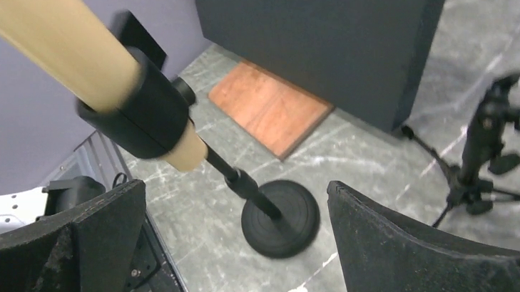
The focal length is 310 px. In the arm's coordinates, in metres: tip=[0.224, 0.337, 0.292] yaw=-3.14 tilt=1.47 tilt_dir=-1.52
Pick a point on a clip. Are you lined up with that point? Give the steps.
Clip: pixel (142, 113)
Spot straight below the gripper: (339, 284)
Error right in the picture ~ -0.031 m
Error up in the picture ~ 0.027 m
Picture right, in the arm's axes = (cos(yaw), sin(yaw)) = (cos(-3.14), sin(-3.14)) = (-1.000, -0.002)
Picture up, in the arm's axes = (-sin(yaw), cos(yaw)) = (0.002, -1.000)
Move = error right * picture right + error up * picture up = -0.031 * (-1.000, -0.002) + 0.027 * (0.002, -1.000) = (0.031, -0.027) m
Goal = tip + move = (0.224, 0.337) + (0.031, -0.027) = (0.255, 0.310) m
Length of the move = sqrt(0.031**2 + (-0.027)**2) = 0.041 m
Lined up (within 0.02 m)? 0.041 >= 0.02, so no
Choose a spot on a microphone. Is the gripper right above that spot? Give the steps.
Microphone: pixel (46, 29)
Spot straight below the gripper: (339, 284)
Error right in the picture ~ -0.039 m
Error up in the picture ~ 0.035 m
Picture right, in the arm's axes = (cos(yaw), sin(yaw)) = (cos(-3.14), sin(-3.14)) = (-1.000, -0.002)
Picture up, in the arm's axes = (-sin(yaw), cos(yaw)) = (0.002, -1.000)
Move = error right * picture right + error up * picture up = -0.039 * (-1.000, -0.002) + 0.035 * (0.002, -1.000) = (0.039, -0.035) m
Goal = tip + move = (0.224, 0.337) + (0.039, -0.035) = (0.263, 0.302) m
Length of the move = sqrt(0.039**2 + (-0.035)**2) = 0.052 m
Lined up (within 0.02 m)? 0.052 >= 0.02, so no
